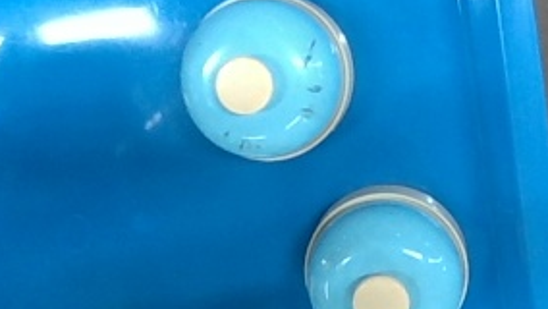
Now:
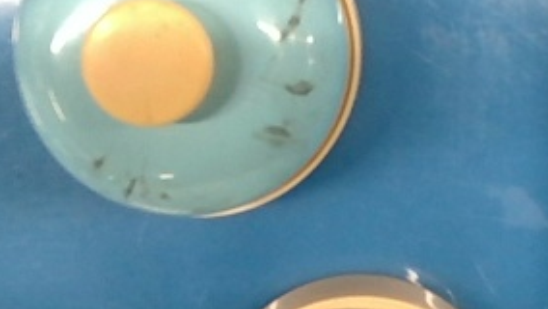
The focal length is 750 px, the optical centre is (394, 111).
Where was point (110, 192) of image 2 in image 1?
[232, 148]
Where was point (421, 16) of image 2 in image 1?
[382, 43]
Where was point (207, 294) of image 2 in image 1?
[286, 204]
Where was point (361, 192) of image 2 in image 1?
[361, 140]
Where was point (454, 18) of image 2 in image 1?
[399, 41]
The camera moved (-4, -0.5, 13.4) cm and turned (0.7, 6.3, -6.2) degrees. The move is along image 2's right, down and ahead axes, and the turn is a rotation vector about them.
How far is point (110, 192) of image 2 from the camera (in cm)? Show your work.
Same point in image 1: (232, 148)
Lens distortion: small
With the camera's turn undone = (232, 148) rotated by (-0.7, -6.3, 6.2) degrees = (140, 136)
Parallax in y = 136 − 192 = -56 px
Pixels from centre = 136 − 111 = 25 px
Depth = (focal length × move down − pixels from centre × move ahead) ÷ parallax = (750 × (-0.5) − 25 × 13.4) ÷ (-56) = (-375 − 335) ÷ (-56) = -710 ÷ (-56) = 12.7 cm
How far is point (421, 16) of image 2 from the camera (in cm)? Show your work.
Same point in image 1: (382, 43)
Lens distortion: small
With the camera's turn undone = (382, 43) rotated by (-0.7, -6.3, 6.2) degrees = (306, 46)
Parallax in x = 306 − 421 = -115 px
Pixels from centre = 306 − 394 = -88 px
Depth = (focal length × move right − pixels from centre × move ahead) ÷ parallax = (750 × (-4) − (-88) × 13.4) ÷ (-115) = (-3000 − (-1179.2)) ÷ (-115) = -1820.8 ÷ (-115) = 15.8 cm
